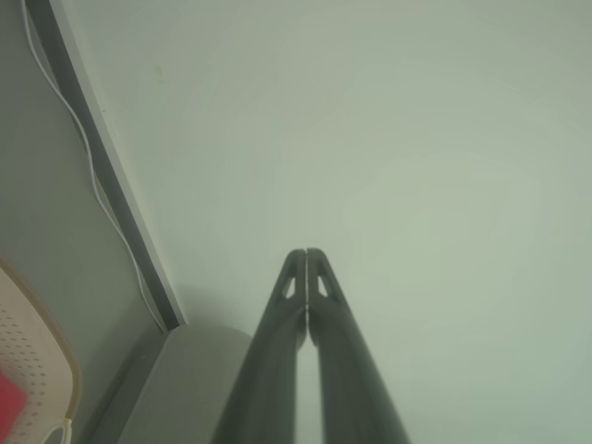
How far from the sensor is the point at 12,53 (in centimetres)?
51.6

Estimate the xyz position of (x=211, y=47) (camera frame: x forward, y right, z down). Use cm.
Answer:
(56.4, -15.3, -32.0)

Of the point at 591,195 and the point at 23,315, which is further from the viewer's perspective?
the point at 591,195

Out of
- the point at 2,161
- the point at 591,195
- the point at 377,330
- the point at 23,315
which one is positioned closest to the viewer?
the point at 23,315

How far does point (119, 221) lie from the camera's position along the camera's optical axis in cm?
75.8

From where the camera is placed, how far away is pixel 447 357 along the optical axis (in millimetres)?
896

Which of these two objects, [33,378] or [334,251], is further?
[334,251]

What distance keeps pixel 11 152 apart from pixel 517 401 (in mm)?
1535

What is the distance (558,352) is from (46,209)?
1363 mm

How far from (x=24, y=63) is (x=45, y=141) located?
0.137 m

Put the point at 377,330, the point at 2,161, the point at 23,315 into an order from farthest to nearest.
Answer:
the point at 377,330 > the point at 2,161 > the point at 23,315

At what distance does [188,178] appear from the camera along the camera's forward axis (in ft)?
2.295

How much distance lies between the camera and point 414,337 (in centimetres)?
87.2

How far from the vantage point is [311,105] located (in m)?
0.594

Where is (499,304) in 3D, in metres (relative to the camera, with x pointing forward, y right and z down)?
(0.776, 0.560, 0.226)

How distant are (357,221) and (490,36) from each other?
42.9 centimetres

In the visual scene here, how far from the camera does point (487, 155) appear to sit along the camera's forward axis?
60.5 centimetres

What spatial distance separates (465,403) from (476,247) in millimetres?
678

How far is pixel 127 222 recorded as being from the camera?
0.763 metres

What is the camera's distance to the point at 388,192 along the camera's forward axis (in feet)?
2.183

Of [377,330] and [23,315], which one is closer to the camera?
[23,315]

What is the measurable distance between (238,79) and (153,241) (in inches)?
18.38

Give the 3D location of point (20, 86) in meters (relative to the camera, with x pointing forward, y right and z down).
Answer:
(0.530, -0.480, -0.237)
